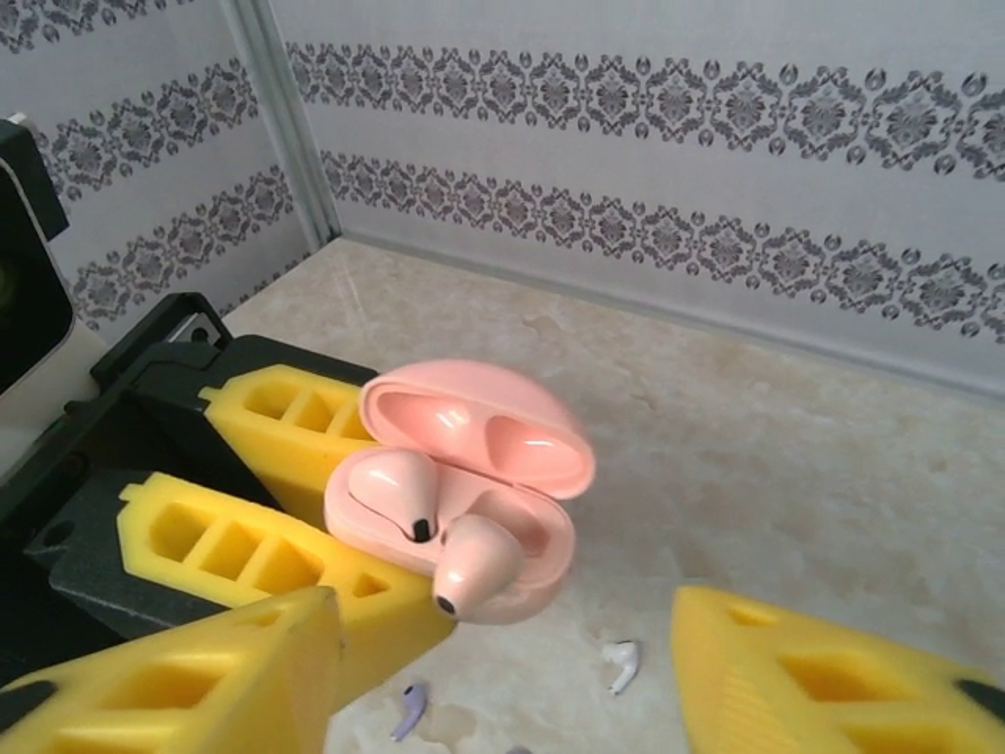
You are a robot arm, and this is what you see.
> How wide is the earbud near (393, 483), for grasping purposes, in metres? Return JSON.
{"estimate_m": 0.016}
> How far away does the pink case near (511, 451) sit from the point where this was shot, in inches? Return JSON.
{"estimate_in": 4.6}
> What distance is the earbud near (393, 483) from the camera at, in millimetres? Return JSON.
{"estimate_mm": 109}
